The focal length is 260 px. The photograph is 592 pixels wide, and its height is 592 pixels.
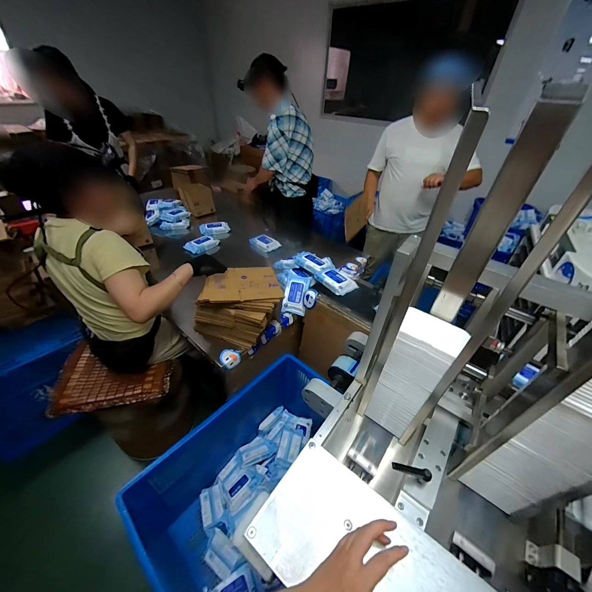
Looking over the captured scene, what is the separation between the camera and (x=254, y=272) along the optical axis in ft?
3.28

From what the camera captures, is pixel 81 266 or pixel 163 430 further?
pixel 163 430

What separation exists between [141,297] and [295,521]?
71.9 centimetres

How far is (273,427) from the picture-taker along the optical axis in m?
1.37

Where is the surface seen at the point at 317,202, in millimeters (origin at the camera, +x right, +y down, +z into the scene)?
(225, -965, 2697)

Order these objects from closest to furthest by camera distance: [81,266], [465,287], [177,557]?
[465,287], [81,266], [177,557]

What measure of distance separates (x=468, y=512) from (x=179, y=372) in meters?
1.12

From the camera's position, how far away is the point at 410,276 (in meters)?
0.36

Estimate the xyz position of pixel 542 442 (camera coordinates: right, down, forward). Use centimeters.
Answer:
(34.5, 20.5, 36.4)

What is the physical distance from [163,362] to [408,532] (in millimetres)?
1029

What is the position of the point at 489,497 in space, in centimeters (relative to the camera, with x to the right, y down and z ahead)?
(34.7, 36.3, 46.8)

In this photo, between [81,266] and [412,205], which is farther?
[412,205]

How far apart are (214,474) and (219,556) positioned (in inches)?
11.01

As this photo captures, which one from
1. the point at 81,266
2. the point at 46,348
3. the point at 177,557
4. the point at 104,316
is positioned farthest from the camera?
the point at 46,348

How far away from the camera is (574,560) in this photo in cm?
38.4

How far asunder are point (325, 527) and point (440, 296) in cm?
41.3

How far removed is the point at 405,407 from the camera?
49.9 cm

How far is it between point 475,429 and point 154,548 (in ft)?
4.39

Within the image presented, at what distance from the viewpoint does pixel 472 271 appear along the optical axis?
38.5cm

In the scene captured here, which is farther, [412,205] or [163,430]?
[412,205]

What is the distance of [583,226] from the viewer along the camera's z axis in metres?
0.93

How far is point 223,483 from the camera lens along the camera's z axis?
1.16 metres

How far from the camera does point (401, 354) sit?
0.44 meters
